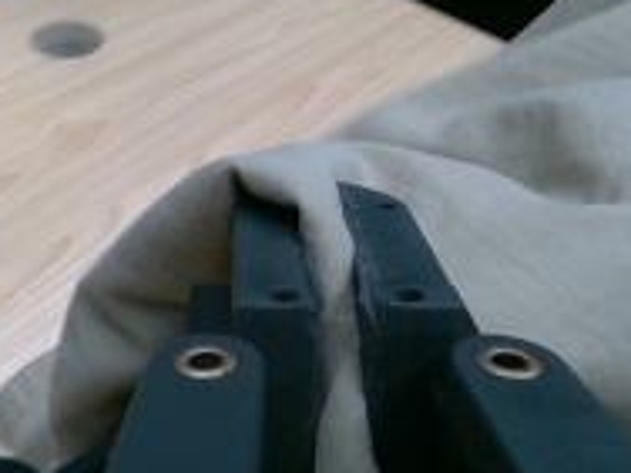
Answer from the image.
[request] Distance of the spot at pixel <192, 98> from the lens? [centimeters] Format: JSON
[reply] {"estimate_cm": 46.3}
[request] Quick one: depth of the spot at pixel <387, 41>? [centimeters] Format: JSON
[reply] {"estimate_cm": 55.4}
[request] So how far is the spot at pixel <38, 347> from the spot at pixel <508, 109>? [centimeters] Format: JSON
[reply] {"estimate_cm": 23.8}
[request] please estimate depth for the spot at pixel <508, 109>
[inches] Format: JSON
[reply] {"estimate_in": 6.4}
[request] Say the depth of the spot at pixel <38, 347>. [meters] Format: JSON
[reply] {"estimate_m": 0.316}
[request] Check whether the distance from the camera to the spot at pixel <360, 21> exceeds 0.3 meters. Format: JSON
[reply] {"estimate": true}
